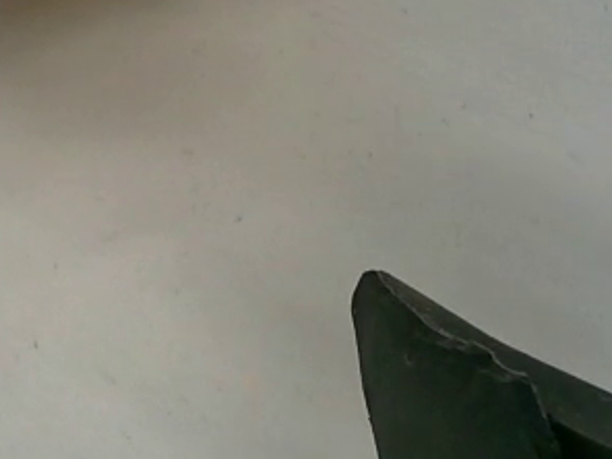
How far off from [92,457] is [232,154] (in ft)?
0.447

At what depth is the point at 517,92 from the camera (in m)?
0.332

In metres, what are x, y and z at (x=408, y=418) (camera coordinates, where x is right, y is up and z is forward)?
(0.015, -0.028, 0.126)

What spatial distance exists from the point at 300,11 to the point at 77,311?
0.542 feet

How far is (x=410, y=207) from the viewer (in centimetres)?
32.1

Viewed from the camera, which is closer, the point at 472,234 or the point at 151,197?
the point at 472,234

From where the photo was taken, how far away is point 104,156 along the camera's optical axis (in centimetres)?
35.6

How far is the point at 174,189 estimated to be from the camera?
0.343 metres

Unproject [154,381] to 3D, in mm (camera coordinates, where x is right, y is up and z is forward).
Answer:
(-59, -59, 312)

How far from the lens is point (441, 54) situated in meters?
0.344

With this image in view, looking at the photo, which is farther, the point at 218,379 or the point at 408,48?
the point at 408,48

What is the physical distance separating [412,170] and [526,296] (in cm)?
6.4

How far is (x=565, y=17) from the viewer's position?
0.340m

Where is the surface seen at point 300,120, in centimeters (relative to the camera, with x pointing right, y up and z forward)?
(-0.3, 4.6, 34.4)

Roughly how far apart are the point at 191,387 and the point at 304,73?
14.2 centimetres

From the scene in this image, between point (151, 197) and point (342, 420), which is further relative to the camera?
point (151, 197)

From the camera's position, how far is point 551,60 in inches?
13.14

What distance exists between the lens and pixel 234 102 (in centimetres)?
35.4

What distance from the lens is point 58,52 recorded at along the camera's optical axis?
383 millimetres

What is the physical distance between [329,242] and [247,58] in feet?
0.319

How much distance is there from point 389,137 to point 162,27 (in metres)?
0.124

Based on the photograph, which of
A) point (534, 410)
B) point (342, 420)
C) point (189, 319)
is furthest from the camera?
point (189, 319)

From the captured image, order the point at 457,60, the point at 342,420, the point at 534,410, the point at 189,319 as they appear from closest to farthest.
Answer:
the point at 534,410 → the point at 342,420 → the point at 189,319 → the point at 457,60
